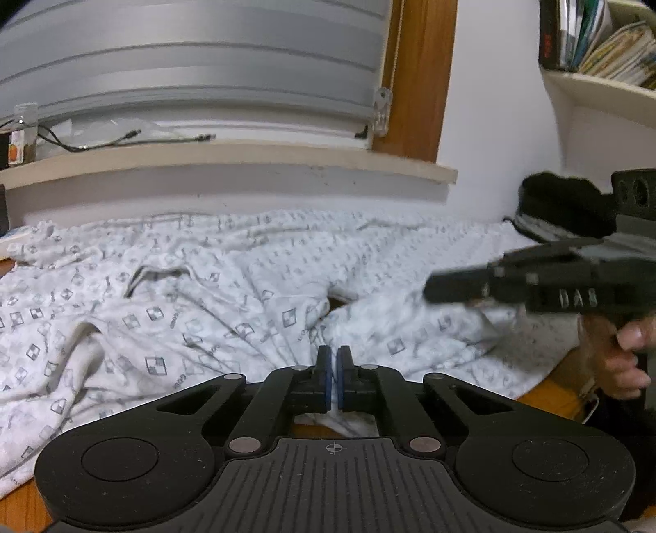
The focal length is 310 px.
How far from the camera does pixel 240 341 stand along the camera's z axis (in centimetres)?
17.1

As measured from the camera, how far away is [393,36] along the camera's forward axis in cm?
42.1

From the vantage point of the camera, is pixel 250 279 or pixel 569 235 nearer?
pixel 250 279

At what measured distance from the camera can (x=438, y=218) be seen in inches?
22.65

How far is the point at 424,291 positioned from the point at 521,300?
0.063 meters

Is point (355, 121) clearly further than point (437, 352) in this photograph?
Yes

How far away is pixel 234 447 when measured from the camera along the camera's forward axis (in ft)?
0.180

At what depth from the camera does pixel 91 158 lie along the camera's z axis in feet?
0.840

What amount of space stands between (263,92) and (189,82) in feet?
0.392

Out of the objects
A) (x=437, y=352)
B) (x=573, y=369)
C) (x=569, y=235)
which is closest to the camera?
(x=437, y=352)

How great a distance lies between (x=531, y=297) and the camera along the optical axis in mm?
134

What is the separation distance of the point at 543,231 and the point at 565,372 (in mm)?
559

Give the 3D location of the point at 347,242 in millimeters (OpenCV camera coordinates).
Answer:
(12, -45, 368)

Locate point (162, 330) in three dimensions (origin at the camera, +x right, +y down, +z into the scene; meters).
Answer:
(-0.105, 0.030, 0.165)

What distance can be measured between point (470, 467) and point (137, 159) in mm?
396

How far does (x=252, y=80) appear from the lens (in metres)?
0.393

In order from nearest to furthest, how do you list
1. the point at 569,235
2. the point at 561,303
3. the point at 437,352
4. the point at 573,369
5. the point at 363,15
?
the point at 561,303
the point at 437,352
the point at 573,369
the point at 363,15
the point at 569,235

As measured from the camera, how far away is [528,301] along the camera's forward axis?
13.5 centimetres

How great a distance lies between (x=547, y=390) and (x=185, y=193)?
1.474 feet

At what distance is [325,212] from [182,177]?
21.2cm

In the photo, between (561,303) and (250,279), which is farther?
(250,279)

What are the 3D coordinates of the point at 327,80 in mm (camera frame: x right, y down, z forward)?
(-15, -334, 440)

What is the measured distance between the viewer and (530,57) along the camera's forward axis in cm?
49.2
